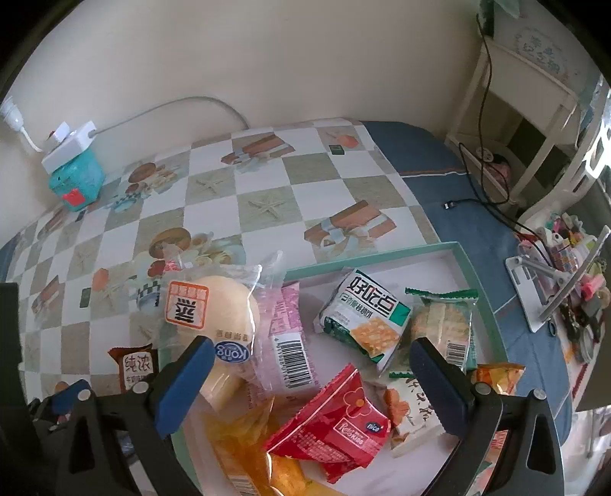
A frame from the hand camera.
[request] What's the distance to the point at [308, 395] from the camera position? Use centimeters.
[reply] Around 14 cm.
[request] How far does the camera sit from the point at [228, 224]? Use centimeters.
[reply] About 24 cm.
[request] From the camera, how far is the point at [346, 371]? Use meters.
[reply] About 0.13 m from the camera.
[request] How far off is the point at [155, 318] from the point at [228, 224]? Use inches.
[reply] Around 5 in.
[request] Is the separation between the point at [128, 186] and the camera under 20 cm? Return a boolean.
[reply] False
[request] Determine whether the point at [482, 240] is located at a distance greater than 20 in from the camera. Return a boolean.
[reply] False
